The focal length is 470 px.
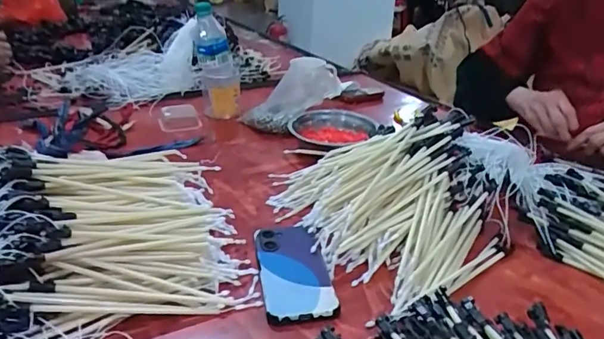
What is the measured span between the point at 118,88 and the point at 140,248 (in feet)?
2.40

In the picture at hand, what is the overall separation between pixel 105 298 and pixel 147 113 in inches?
24.92

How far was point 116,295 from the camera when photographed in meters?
0.48

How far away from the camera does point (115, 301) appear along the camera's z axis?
472mm

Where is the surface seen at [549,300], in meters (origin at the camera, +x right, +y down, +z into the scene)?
(0.281, 0.148, 0.538)

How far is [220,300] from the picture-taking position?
50.9cm

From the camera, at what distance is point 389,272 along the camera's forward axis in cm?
57.9

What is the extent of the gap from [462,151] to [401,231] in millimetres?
157

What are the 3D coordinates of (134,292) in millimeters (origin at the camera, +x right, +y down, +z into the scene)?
(-172, 126, 486)

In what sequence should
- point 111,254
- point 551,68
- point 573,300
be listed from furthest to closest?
point 551,68, point 573,300, point 111,254

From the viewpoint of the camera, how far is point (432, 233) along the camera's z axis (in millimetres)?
579

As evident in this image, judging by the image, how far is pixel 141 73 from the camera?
3.730 ft

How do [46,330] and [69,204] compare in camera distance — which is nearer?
[46,330]

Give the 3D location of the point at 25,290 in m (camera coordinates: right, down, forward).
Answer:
(-0.260, 0.114, 0.447)

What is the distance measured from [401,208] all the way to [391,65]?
160.7 cm

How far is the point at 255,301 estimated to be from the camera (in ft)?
1.70

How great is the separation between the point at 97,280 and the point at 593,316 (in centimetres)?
52.4

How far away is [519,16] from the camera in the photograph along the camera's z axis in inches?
40.82

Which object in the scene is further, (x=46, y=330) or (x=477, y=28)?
(x=477, y=28)

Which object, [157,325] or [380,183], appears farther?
[380,183]

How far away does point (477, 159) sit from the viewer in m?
0.69

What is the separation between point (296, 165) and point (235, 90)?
29.5cm

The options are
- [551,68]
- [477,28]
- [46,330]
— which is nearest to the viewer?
[46,330]
